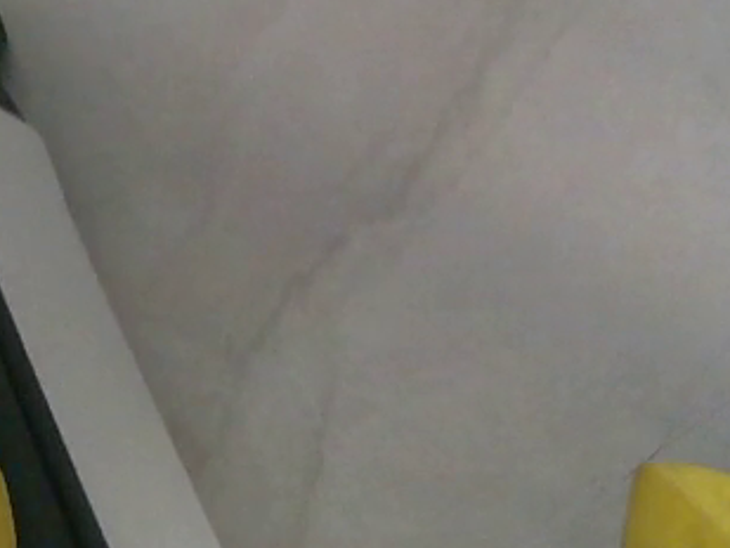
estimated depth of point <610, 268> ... 11 in
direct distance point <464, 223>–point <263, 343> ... 3 in
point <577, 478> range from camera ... 11 in
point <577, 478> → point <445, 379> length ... 2 in
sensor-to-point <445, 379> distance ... 11 in
